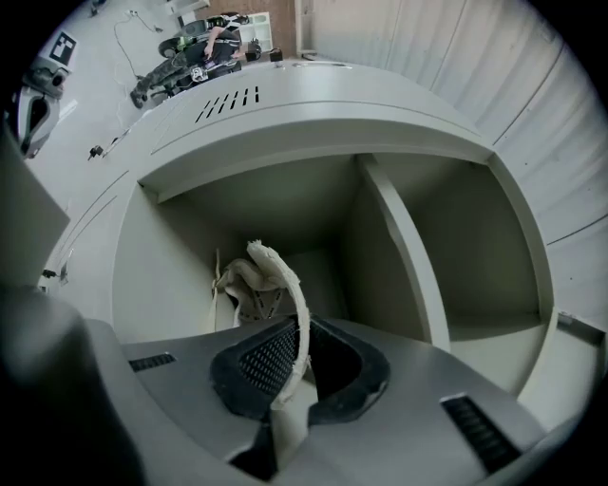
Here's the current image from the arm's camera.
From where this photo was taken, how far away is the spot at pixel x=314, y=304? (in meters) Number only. 0.397
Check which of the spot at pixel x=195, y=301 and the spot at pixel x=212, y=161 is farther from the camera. spot at pixel x=195, y=301
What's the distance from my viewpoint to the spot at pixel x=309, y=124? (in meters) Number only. 0.075
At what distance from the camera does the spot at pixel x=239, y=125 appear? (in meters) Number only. 0.072
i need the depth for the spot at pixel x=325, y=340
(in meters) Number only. 0.082
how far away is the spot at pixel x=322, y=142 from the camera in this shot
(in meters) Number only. 0.086
